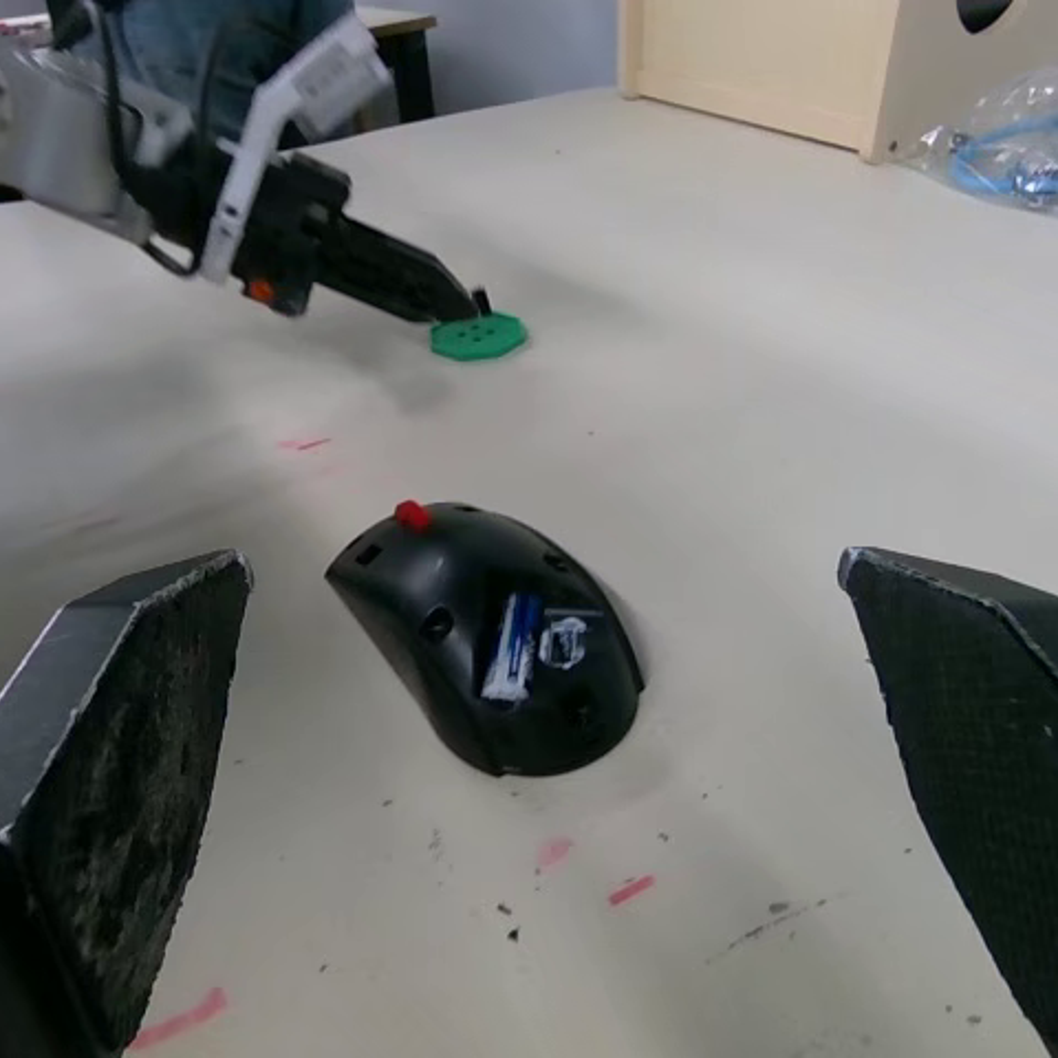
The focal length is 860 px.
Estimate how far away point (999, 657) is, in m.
0.07
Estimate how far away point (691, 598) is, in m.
0.26
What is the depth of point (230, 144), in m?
0.35
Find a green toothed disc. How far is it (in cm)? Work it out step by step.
Position in the image: (490, 336)
Edge pixels: (432, 348), (525, 329)
Size in the image = sqrt((525 - 432)**2 + (348 - 329)**2) = 95 px
True size ~ 4.6 cm
Depth = focal length * true size / size in the image = 860 * 4.6 / 95 = 41.6 cm
